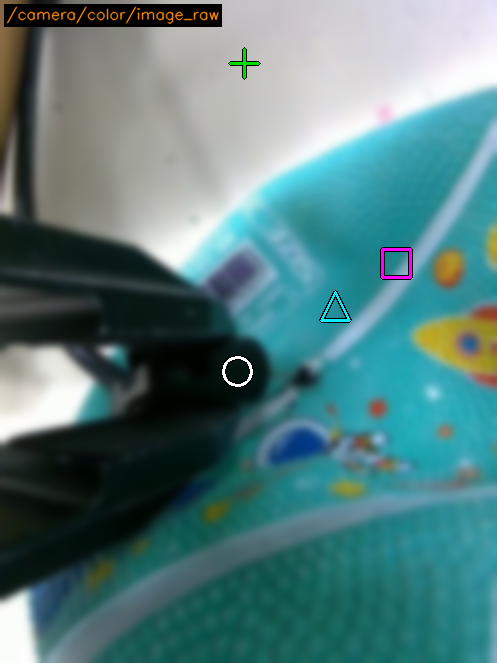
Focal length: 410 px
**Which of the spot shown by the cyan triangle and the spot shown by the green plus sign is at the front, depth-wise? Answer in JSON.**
{"value": "spot shown by the cyan triangle"}

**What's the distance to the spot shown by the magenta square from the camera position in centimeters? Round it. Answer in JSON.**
{"value_cm": 10}

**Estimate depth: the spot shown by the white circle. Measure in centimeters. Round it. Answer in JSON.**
{"value_cm": 9}

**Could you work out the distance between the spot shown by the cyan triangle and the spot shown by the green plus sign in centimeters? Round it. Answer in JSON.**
{"value_cm": 14}

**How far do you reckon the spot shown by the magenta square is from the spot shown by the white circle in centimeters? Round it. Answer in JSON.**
{"value_cm": 5}

